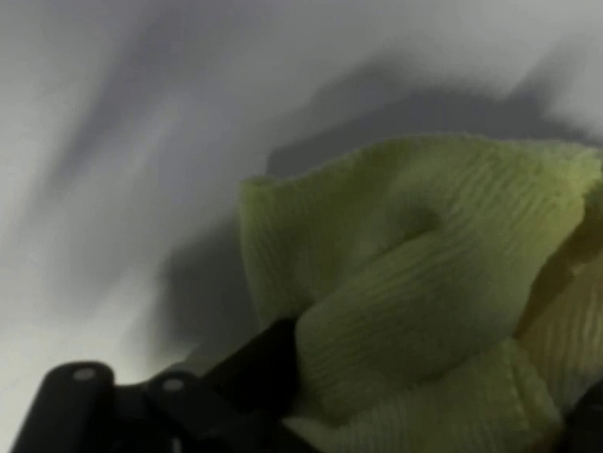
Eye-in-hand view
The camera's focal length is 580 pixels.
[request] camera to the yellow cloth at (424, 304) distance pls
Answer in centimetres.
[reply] 11.8 cm
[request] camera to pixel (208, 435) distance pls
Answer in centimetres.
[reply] 9.9 cm
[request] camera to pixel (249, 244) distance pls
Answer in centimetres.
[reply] 14.0 cm
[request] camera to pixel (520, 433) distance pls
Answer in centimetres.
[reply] 10.9 cm
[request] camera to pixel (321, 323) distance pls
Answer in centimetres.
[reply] 12.8 cm
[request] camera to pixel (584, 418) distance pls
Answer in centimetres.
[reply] 10.0 cm
